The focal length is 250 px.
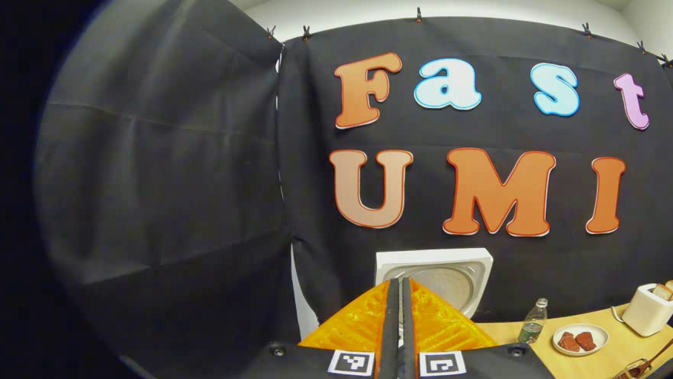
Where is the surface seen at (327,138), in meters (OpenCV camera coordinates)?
(-0.039, -0.221, 0.933)

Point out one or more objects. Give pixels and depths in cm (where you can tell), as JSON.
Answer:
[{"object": "spoon", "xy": [635, 371]}, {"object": "raised lid", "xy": [443, 276], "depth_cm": 40.3}]

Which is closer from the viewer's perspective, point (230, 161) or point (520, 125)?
point (520, 125)

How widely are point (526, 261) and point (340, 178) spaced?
0.74 meters

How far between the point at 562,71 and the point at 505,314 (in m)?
1.03

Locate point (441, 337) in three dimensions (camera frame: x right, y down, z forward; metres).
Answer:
(0.038, 0.070, 0.077)

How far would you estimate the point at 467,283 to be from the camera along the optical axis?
403 millimetres

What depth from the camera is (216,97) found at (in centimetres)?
71.7

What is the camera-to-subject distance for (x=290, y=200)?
102.4 cm

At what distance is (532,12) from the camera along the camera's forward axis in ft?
1.67

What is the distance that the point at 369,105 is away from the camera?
2.717ft

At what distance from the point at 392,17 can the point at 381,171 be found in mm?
759

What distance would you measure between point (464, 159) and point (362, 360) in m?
0.74

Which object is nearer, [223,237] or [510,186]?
[510,186]

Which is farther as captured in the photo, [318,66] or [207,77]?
[318,66]

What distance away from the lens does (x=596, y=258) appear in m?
0.45

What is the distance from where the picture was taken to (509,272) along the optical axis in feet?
2.02

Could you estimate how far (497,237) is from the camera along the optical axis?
0.64m
